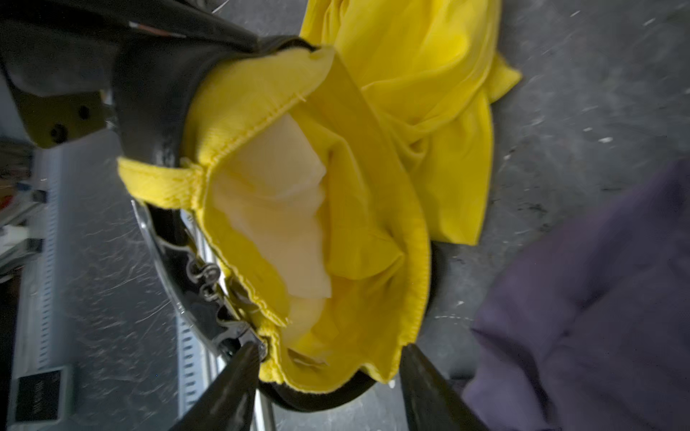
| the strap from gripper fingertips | 8.2 cm. |
